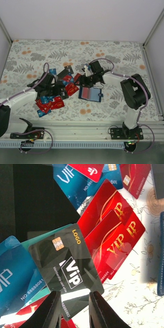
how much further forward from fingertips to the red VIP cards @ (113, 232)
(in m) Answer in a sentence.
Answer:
Ignoring sideways offset, the red VIP cards @ (113, 232) is ahead of the fingertips along the gripper's pointing direction by 0.090 m.
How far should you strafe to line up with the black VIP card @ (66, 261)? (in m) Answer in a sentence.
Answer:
The sideways correction needed to align the end effector with the black VIP card @ (66, 261) is 0.009 m to the left.
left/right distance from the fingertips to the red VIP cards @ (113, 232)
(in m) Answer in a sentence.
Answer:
Compared with the fingertips, the red VIP cards @ (113, 232) sits off to the side by 0.044 m to the right.
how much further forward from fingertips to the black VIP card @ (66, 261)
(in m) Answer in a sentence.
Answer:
The forward distance from the fingertips along the approach axis to the black VIP card @ (66, 261) is 0.053 m.
